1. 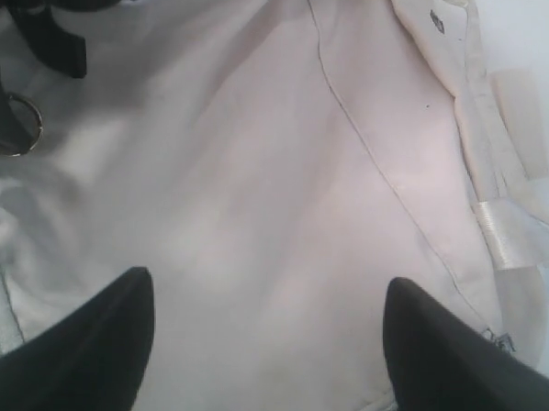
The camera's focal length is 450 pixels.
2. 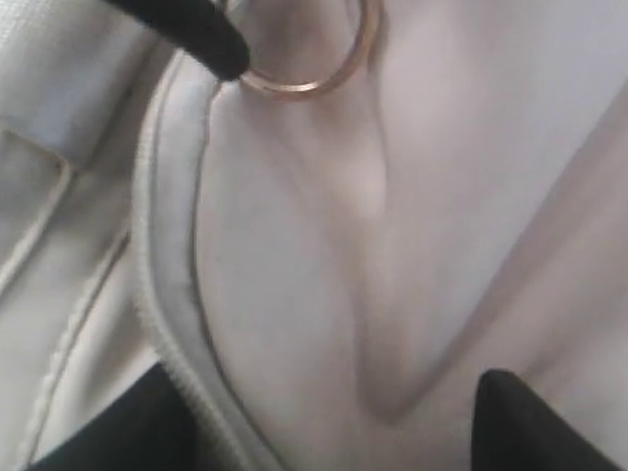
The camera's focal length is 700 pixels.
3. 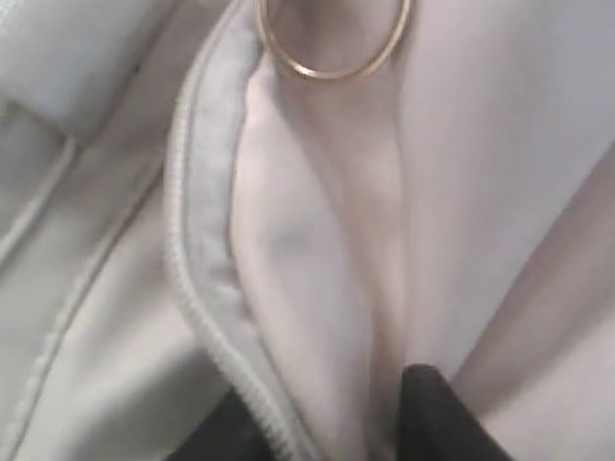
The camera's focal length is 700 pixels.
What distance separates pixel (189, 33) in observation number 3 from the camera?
5.3 in
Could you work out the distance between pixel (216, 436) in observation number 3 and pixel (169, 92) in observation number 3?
2.8 in
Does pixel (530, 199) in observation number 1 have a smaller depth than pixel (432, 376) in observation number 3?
no
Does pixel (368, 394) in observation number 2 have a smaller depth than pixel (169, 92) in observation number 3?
yes
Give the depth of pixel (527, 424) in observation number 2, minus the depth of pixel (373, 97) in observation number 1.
-8.0 in
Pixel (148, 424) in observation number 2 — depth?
3.7 in
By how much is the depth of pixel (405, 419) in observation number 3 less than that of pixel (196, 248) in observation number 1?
5.4 in
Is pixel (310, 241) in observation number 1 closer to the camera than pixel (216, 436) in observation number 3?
no
